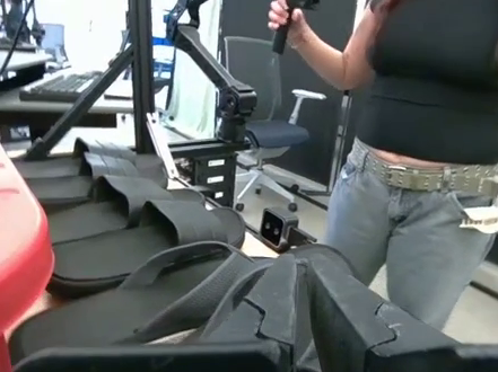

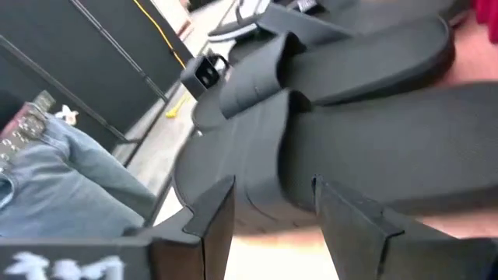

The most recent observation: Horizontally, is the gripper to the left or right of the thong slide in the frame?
left
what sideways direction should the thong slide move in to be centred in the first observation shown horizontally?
right
